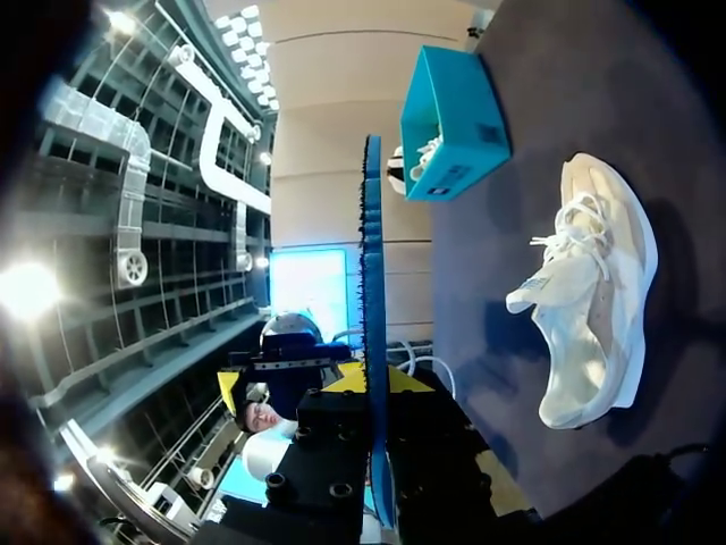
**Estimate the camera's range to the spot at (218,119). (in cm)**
Around 366cm.

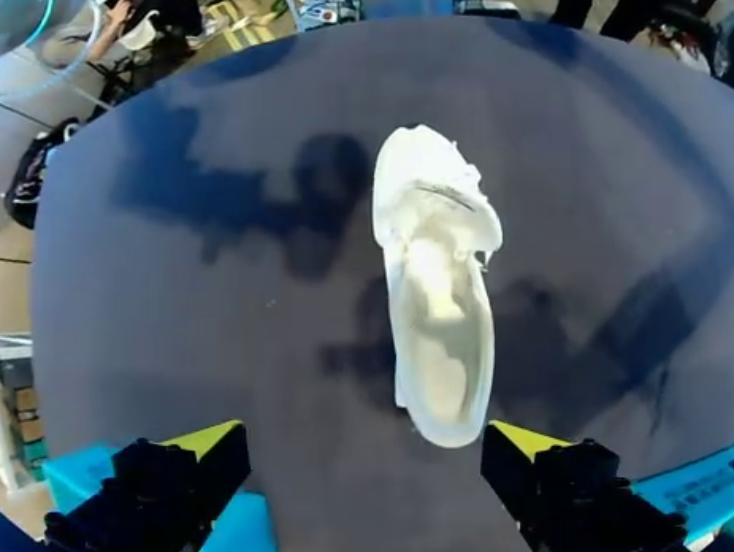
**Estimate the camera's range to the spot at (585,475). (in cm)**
Around 6cm.

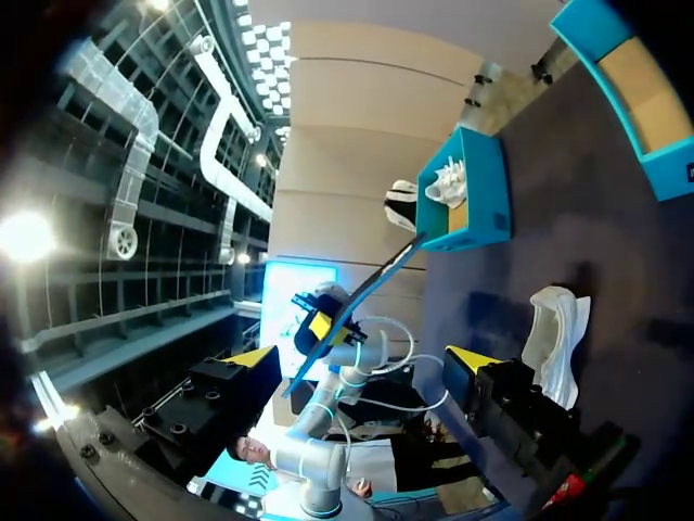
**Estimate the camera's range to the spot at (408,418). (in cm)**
Around 216cm.

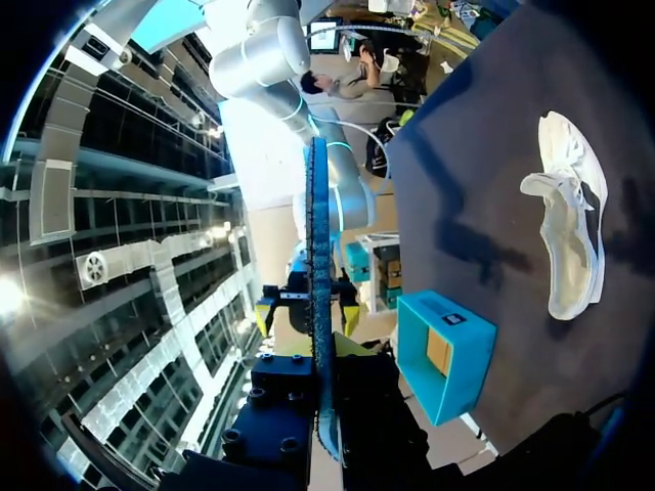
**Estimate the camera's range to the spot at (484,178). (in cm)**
Around 38cm.

